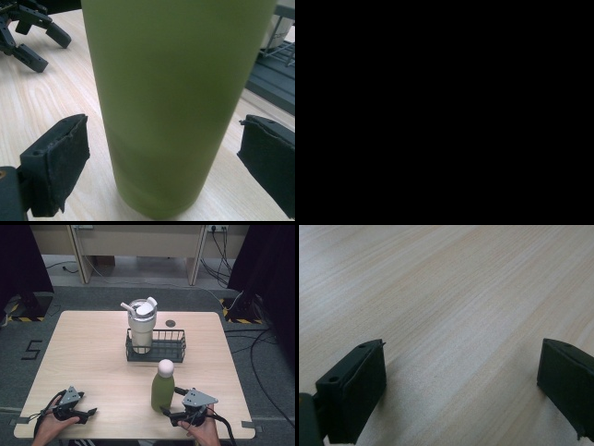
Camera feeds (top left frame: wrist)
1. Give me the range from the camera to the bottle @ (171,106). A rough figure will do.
8 cm
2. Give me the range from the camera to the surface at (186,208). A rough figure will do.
15 cm
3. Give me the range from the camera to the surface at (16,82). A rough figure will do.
27 cm
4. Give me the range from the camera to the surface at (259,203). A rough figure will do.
16 cm
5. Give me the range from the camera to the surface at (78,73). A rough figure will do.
29 cm
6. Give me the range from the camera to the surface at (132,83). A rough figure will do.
7 cm
